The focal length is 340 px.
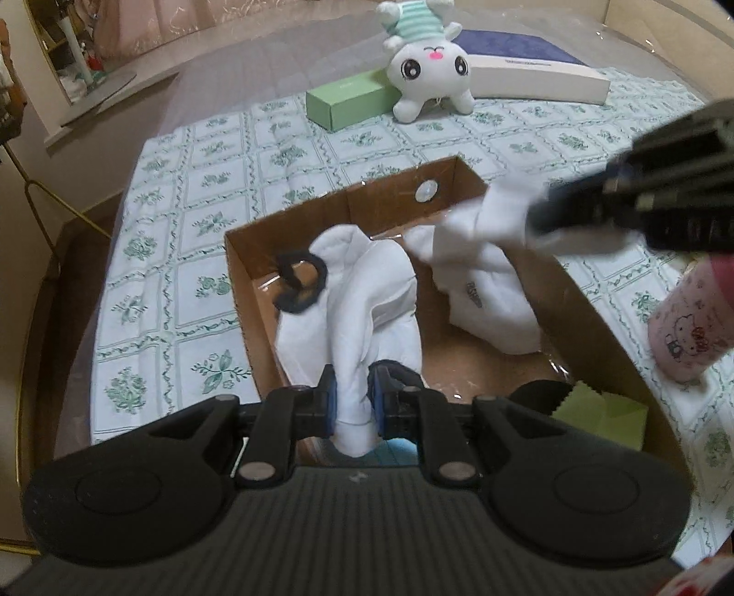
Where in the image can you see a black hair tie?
[298,286]

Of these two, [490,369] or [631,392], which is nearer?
[631,392]

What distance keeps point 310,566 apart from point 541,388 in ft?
0.731

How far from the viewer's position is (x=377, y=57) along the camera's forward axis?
1.943 ft

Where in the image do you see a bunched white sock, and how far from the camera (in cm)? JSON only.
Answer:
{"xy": [367, 293], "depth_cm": 15.6}

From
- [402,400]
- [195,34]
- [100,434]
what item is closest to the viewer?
[402,400]

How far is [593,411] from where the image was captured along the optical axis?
156 millimetres

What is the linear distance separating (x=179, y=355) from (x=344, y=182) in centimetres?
24.8

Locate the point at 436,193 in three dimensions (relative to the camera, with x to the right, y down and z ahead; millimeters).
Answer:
(73, -90, 308)

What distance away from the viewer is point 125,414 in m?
0.231

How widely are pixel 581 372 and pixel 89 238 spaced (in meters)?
1.701

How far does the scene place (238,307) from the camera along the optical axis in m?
0.211

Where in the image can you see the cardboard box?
(239, 274)

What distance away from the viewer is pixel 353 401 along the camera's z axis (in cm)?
13.0

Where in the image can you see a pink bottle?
(692, 330)

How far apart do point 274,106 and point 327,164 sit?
0.709ft

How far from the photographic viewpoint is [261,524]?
44mm

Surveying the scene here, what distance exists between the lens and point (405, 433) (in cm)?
9.8

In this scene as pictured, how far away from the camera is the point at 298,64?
0.616 m

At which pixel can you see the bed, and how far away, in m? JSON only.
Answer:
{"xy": [183, 183], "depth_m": 0.398}

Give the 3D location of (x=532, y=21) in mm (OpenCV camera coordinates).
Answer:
(634, -973, 826)

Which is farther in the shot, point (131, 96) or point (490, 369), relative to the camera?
point (131, 96)
